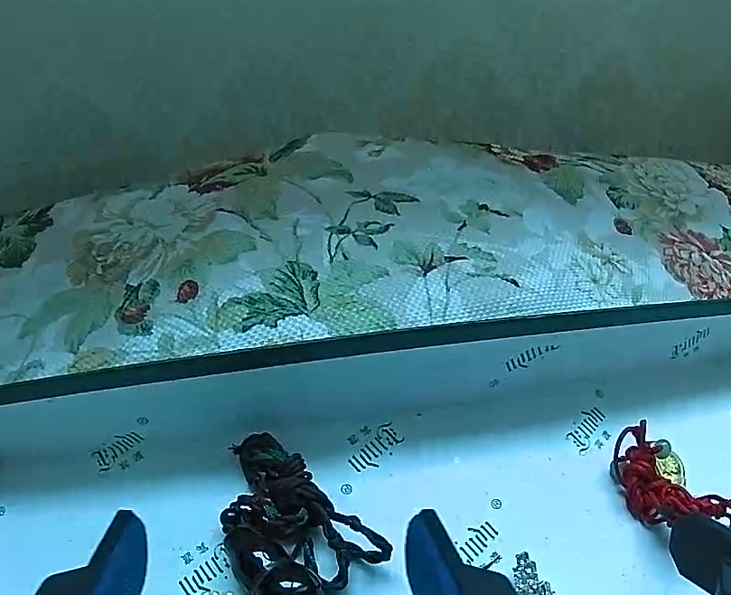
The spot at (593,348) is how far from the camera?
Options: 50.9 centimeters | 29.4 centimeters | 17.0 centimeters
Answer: 17.0 centimeters
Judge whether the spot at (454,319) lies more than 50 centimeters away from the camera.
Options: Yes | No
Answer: No
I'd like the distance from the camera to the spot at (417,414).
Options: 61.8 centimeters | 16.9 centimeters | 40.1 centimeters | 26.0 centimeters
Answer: 16.9 centimeters
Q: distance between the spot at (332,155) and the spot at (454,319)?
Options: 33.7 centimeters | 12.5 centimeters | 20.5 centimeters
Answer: 12.5 centimeters
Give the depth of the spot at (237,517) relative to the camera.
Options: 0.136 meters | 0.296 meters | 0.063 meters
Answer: 0.136 meters
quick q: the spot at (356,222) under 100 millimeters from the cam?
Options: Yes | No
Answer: No
